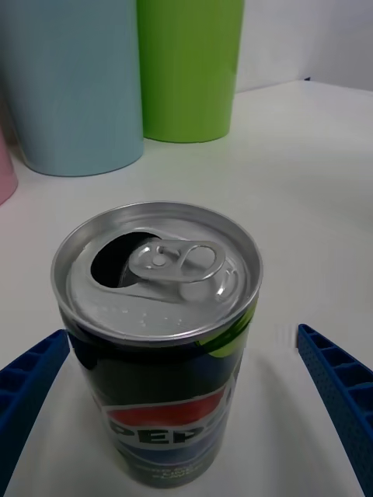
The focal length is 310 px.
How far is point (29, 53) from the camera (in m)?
0.262
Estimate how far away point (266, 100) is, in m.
0.615
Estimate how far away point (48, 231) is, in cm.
26.2
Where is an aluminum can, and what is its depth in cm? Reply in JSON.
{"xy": [160, 342], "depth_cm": 6.2}
